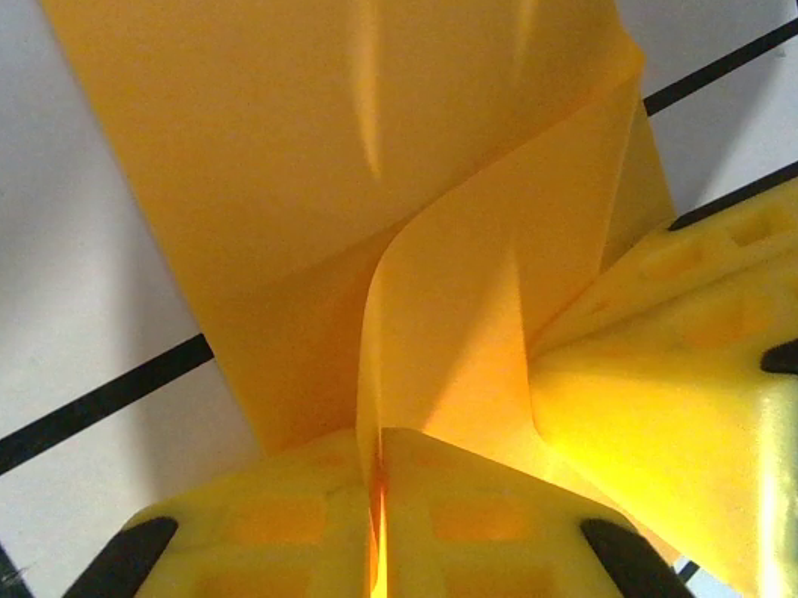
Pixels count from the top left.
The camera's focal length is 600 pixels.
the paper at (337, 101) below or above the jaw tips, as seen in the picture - above
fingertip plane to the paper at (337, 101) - 2 cm
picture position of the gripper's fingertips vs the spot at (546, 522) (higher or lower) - higher
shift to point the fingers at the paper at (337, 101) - 1 cm left; 5 cm up
